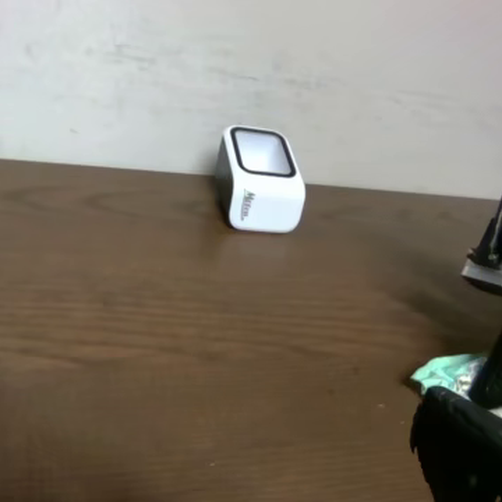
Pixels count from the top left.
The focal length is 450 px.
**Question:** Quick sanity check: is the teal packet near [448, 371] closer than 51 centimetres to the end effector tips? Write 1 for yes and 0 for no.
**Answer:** 1

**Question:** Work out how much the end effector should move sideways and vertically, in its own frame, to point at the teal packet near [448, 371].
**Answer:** 20.1 centimetres right, 17.1 centimetres down

